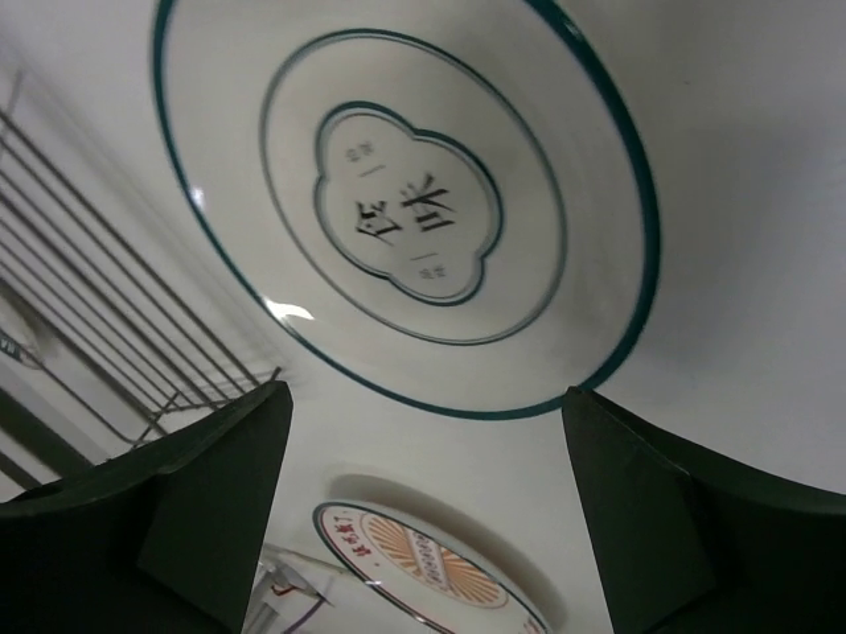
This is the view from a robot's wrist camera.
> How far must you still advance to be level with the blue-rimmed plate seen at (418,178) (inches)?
2.5 inches
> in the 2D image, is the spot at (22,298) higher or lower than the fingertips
higher
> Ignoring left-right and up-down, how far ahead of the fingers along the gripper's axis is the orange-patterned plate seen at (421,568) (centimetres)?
4.3 centimetres
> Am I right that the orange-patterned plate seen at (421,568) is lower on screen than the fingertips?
yes
